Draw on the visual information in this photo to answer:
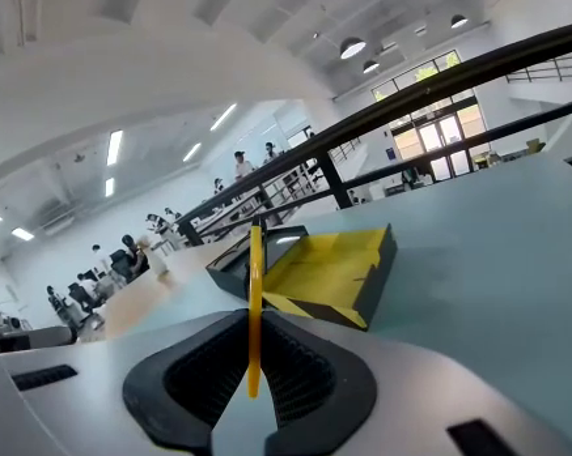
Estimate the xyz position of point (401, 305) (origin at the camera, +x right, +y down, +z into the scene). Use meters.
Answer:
(0.165, 0.110, 0.261)

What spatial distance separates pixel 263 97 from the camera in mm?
3050

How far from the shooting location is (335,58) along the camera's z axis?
14.959 ft

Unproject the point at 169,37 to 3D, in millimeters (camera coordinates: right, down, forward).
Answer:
(-1469, -2574, 1663)

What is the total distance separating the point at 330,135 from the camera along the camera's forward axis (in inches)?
27.08

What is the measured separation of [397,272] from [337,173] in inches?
21.69

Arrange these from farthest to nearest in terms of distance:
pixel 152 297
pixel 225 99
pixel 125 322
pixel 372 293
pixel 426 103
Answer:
pixel 225 99
pixel 152 297
pixel 125 322
pixel 426 103
pixel 372 293

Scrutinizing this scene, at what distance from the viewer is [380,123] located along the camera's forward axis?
1.942 ft

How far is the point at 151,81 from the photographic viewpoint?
150.4 cm

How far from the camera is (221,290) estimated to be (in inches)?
22.34

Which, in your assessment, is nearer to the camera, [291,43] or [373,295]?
[373,295]

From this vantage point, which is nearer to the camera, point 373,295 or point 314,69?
point 373,295

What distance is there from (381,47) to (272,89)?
3.571 metres

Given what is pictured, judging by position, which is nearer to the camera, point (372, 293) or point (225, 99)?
point (372, 293)

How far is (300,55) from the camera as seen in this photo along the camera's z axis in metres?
4.156

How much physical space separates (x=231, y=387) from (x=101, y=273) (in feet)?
18.732

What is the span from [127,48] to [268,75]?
265.3 cm

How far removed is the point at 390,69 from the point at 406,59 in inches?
21.65

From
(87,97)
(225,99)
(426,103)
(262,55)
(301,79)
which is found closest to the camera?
(426,103)

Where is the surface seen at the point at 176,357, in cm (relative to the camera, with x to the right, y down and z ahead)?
(-4.0, 5.0, 6.1)

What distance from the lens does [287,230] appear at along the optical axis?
541 millimetres

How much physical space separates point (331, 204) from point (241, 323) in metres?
3.583

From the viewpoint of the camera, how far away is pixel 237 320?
3.88 inches
